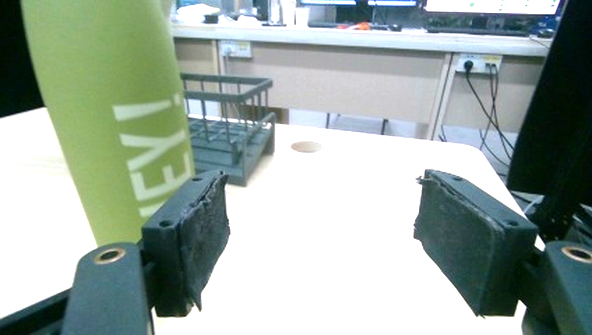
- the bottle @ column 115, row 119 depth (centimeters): 15
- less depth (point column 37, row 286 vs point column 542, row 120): point column 37, row 286
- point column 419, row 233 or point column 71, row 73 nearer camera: point column 419, row 233
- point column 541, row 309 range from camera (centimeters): 6
